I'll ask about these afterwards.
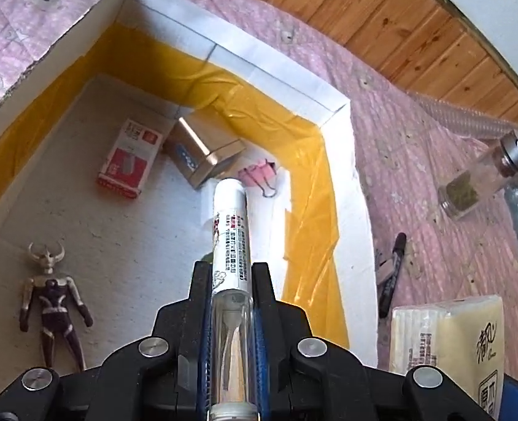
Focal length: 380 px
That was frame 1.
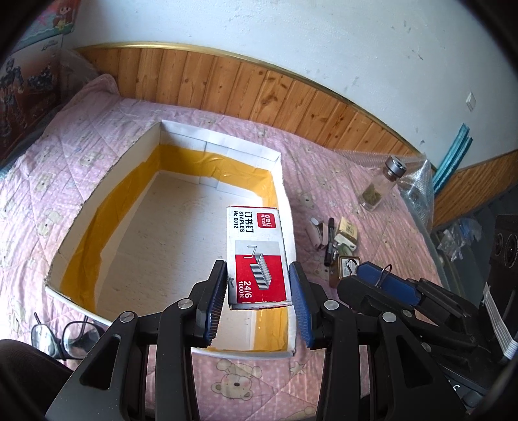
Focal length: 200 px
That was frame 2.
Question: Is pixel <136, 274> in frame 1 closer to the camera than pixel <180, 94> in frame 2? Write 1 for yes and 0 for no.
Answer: 1

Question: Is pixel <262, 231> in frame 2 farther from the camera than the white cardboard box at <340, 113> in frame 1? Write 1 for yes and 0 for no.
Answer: 0

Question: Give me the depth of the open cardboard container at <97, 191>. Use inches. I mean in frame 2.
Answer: 6.5 inches

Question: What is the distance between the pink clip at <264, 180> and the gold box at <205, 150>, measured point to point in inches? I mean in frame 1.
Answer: 3.3 inches

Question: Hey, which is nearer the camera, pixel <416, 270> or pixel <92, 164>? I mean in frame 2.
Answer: pixel <92, 164>

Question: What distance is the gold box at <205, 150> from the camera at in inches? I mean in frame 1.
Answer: 12.1 inches

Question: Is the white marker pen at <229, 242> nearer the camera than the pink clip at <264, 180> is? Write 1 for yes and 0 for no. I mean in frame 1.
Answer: 1

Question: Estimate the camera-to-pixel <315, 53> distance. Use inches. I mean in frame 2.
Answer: 18.8 inches

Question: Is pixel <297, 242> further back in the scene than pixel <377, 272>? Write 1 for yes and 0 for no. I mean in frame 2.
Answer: 1

